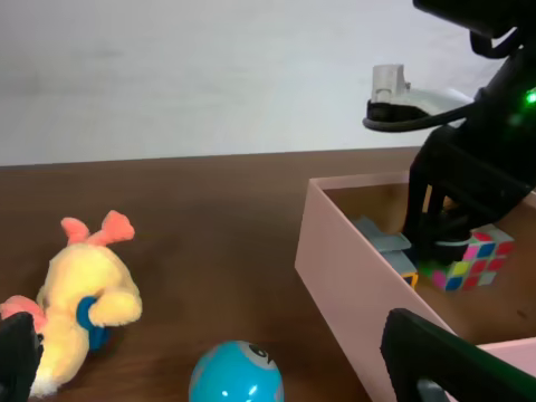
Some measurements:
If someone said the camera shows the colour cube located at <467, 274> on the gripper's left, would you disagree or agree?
disagree
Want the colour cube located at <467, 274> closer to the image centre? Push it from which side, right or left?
right
